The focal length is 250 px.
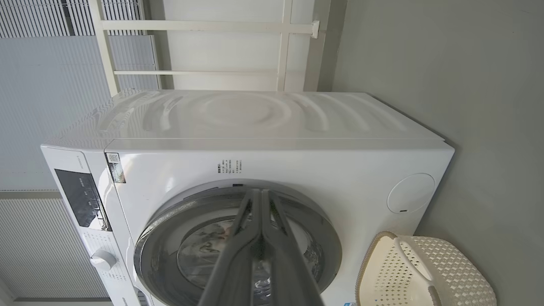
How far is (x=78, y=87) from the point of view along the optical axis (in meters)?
1.15

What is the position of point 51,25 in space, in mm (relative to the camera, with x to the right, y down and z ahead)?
(-999, -582, 1021)

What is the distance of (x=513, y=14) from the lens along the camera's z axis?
37.7cm

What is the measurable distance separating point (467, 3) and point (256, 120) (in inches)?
17.26

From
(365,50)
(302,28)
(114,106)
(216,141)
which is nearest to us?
(216,141)

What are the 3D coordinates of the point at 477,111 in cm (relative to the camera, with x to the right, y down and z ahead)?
(36.2, -7.4, 45.5)

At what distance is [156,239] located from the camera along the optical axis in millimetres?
471

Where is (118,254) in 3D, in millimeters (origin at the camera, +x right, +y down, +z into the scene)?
(-347, 229, 527)

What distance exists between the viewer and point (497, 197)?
1.387 feet

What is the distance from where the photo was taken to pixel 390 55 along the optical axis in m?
0.70

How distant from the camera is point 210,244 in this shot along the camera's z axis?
0.55 meters

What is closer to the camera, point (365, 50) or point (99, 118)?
point (99, 118)

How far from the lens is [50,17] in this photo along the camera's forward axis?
3.303 ft

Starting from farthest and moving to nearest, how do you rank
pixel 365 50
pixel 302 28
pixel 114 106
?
pixel 302 28
pixel 365 50
pixel 114 106

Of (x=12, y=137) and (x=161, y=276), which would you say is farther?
(x=12, y=137)

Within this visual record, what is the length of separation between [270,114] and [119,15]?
3.056ft

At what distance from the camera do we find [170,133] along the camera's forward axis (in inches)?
17.58

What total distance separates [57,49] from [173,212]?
1.20 meters

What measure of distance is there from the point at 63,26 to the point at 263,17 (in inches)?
35.62

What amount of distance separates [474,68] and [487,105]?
73 millimetres

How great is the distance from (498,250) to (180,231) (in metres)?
0.57

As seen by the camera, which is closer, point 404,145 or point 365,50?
point 404,145

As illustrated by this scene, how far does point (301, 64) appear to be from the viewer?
3.875 ft
